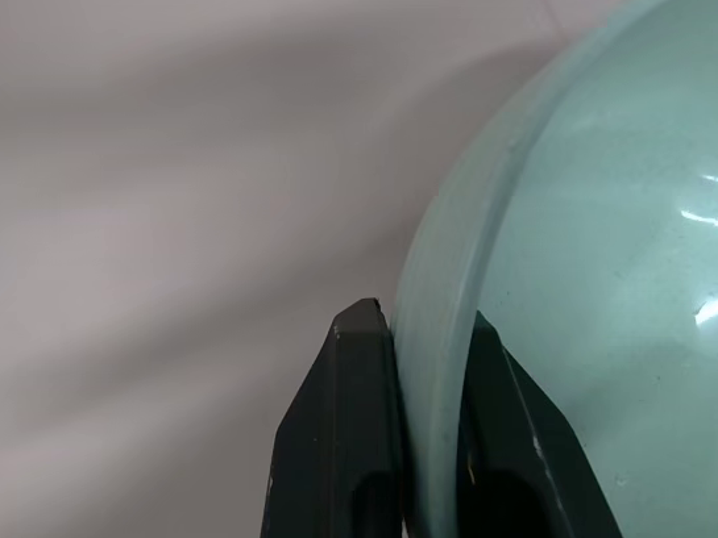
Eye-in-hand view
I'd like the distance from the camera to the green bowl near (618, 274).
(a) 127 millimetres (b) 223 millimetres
a
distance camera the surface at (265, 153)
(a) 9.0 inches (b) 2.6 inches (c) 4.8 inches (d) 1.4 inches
c
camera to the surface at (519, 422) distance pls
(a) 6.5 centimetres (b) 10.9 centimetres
a
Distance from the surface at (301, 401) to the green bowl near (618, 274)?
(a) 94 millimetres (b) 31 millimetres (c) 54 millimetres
a
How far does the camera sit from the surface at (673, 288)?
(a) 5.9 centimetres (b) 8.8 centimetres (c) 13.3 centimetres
c
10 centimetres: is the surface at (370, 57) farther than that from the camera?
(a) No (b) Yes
b
